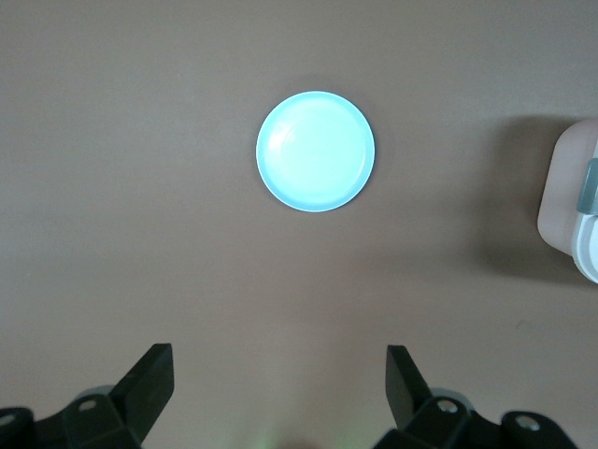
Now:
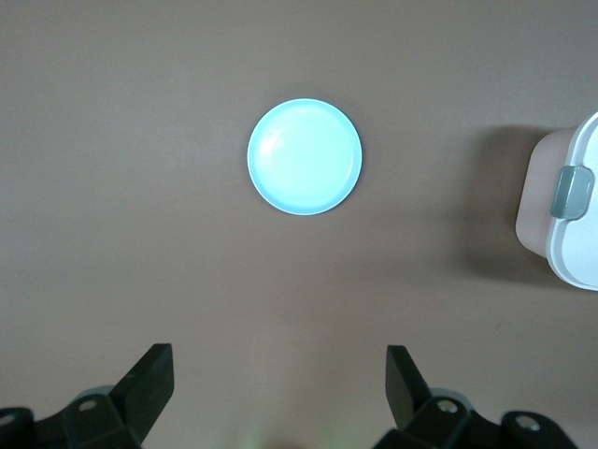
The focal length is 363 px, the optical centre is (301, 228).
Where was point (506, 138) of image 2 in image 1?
[528, 129]
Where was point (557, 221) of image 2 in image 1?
[584, 217]
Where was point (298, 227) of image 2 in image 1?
[309, 224]
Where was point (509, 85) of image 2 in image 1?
[532, 72]
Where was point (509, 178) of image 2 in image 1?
[531, 170]
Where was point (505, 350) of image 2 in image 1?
[525, 350]
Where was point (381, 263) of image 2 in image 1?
[395, 260]
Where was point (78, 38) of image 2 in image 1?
[84, 34]
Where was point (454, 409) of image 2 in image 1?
on the gripper
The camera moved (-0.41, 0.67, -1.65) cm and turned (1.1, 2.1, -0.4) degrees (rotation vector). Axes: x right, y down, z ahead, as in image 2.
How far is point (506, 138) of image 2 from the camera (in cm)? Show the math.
Same point in image 1: (528, 129)
Lens distortion: small
With the camera's turn undone = (528, 129) rotated by (-1.1, -2.1, 0.4) degrees = (509, 140)
Parallax in x = 509 - 506 = 3 px, too small to triangulate
Estimated depth ~ 58.5 cm
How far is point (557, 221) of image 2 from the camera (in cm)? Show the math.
Same point in image 1: (584, 217)
Lens distortion: small
With the camera's turn undone = (584, 217) rotated by (-1.1, -2.1, 0.4) degrees = (563, 226)
Parallax in x = 563 - 557 = 6 px, too small to triangulate
Estimated depth ~ 45.6 cm
